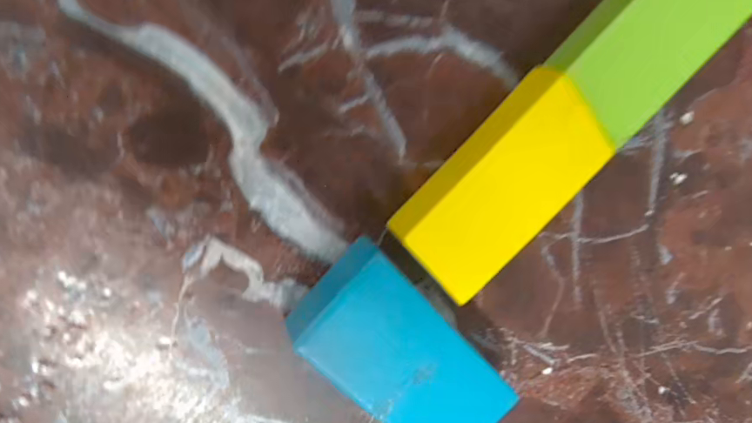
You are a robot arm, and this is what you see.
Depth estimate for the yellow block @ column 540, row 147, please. Somewhere near 0.134 m.
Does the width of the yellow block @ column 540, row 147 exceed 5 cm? no
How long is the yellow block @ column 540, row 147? 0.050 m, roughly.
